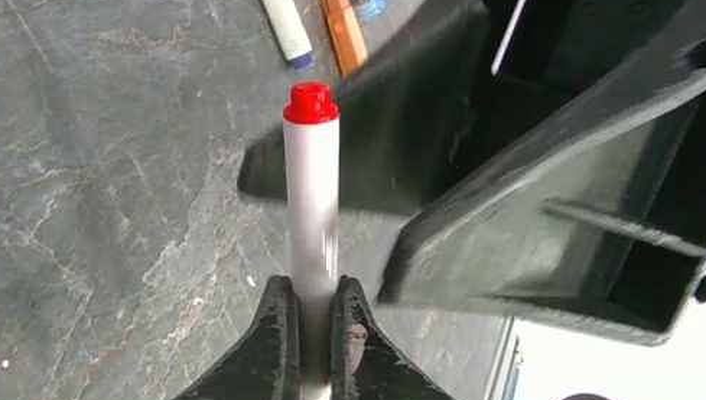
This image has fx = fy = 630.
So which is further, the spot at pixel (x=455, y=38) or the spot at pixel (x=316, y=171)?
The more distant is the spot at pixel (x=455, y=38).

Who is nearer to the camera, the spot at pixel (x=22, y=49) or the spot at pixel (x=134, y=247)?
the spot at pixel (x=22, y=49)

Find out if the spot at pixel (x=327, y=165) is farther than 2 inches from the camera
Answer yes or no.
yes

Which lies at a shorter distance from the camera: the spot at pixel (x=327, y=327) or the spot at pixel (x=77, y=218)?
The spot at pixel (x=327, y=327) is closer.

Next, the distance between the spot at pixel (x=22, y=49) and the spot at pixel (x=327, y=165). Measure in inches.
approx 4.0 inches

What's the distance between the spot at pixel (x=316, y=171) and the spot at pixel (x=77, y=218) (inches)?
approx 3.6 inches

